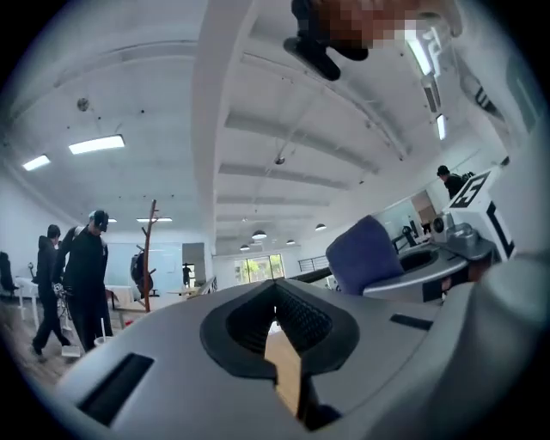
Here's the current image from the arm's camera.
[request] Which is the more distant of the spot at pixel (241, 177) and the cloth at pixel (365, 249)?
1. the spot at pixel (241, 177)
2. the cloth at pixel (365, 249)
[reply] 1
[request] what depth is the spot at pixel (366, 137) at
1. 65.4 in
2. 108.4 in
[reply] 2
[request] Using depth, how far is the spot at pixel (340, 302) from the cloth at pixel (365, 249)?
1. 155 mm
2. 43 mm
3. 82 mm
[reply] 3
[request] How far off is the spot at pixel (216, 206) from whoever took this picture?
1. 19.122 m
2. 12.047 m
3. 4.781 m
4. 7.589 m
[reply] 3
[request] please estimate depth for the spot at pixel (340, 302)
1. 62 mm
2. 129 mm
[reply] 1
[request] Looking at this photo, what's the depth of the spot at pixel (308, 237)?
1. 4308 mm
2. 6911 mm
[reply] 2
